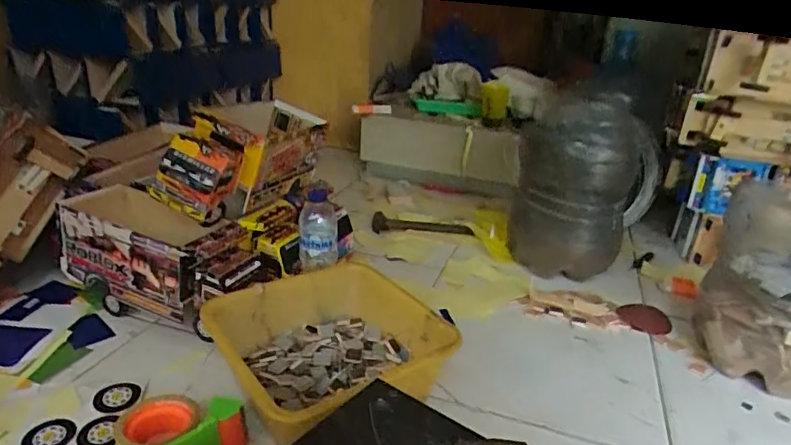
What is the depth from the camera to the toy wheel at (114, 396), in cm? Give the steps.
Opposite edges: (92, 403), (141, 392)
Physical size parallel to the image plane: about 6.9 cm
Size in pixels = sqrt((141 - 92)^2 + (403 - 392)^2) = 50 px
Focal length: about 530 px
Depth = focal length * physical size / size in pixels = 530 * 6.9 / 50 = 73.1 cm
